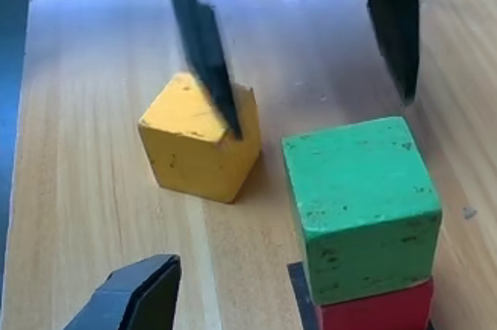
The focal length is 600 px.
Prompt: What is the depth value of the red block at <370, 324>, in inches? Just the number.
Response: 8.3

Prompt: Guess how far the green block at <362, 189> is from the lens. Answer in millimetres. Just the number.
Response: 172

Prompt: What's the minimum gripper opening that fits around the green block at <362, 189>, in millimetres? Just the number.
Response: 41

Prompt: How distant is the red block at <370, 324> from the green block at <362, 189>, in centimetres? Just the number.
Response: 5.9

